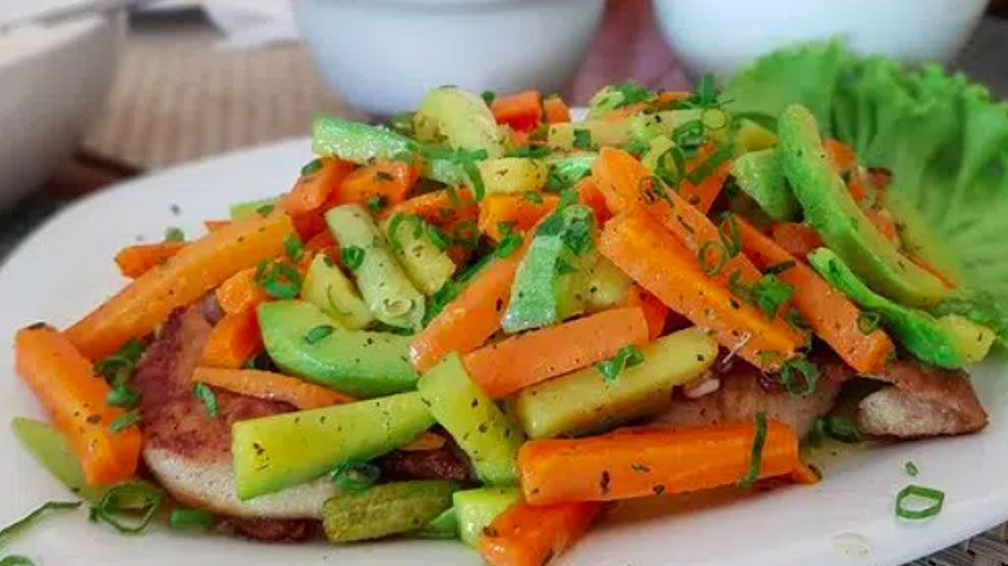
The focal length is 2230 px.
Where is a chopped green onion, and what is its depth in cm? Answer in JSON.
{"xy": [755, 452], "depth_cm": 51.8}
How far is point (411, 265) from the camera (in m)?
0.555
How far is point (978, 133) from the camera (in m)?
0.661
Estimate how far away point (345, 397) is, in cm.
53.5
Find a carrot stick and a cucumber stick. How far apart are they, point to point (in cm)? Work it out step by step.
Carrot stick: at (652, 463), depth ~ 51.0 cm
Cucumber stick: at (618, 394), depth ~ 52.1 cm
Gap across the image ~ 1.7 cm
Depth gap = 52.1 - 51.0 = 1.1 cm
Distance = sqrt(gap across the image**2 + depth gap**2) = sqrt(1.7**2 + 1.1**2) = 2.0 cm
